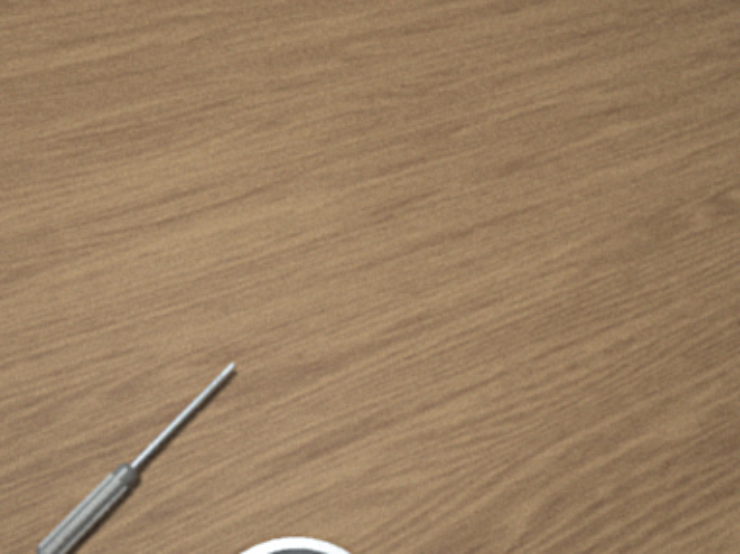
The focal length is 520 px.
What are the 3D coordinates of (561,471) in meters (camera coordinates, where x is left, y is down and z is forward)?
(-0.111, 0.117, 0.313)

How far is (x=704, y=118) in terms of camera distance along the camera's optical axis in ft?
1.806

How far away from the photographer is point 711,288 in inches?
16.49

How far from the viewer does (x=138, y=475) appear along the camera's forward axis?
0.894 feet

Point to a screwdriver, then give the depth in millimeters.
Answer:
[111,489], 254 millimeters

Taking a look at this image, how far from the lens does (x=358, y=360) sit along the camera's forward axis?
340mm

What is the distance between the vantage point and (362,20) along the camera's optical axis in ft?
1.948

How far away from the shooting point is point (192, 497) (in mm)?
270

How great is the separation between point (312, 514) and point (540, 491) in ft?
0.436

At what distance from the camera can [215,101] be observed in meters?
0.484

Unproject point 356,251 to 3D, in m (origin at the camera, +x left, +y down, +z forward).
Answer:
(0.012, -0.017, 0.396)

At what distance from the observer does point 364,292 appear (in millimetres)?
374
